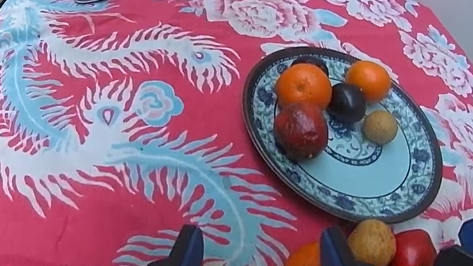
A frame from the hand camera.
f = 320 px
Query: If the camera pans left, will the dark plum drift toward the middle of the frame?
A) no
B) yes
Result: A
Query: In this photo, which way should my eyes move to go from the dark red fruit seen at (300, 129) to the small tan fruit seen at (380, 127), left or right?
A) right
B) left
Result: A
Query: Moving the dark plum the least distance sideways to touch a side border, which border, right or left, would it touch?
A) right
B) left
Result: A
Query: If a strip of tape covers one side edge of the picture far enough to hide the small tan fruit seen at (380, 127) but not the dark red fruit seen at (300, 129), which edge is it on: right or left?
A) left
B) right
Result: B
